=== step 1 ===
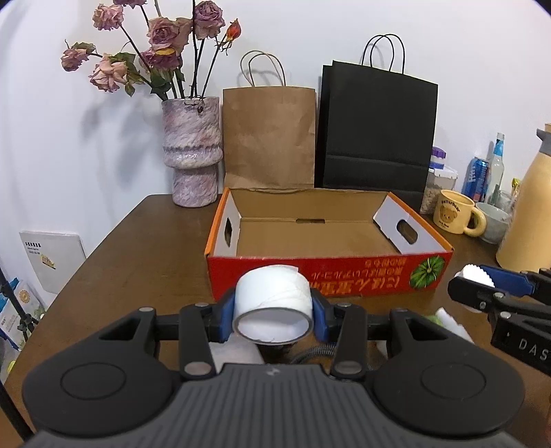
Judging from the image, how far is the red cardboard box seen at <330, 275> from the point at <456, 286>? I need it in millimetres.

My estimate is 157 millimeters.

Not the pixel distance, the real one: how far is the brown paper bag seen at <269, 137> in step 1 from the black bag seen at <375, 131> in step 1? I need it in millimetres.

roughly 229 millimeters

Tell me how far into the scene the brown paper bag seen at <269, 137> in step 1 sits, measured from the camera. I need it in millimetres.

That's 534 millimeters.

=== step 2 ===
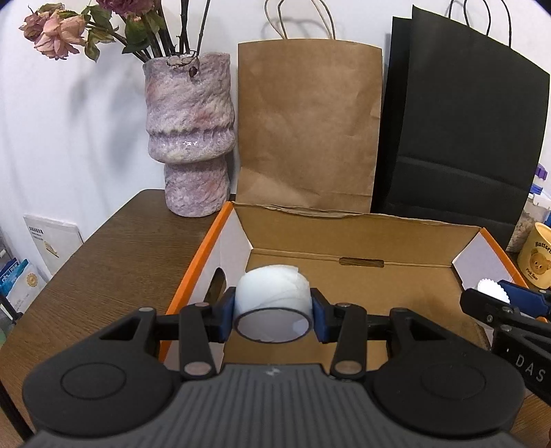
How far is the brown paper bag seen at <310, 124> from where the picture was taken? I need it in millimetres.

Looks like 325 millimeters.

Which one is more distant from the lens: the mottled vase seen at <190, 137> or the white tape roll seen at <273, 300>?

The mottled vase is the farther one.

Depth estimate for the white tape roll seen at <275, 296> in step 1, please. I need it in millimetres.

Estimated at 118 millimeters.

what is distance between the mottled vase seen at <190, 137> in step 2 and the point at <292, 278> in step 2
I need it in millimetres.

Roughly 259 millimeters.

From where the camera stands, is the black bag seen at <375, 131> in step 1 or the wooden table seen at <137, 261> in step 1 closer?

The nearer one is the wooden table.

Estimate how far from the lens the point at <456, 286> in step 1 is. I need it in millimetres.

I'd say 156 millimeters.

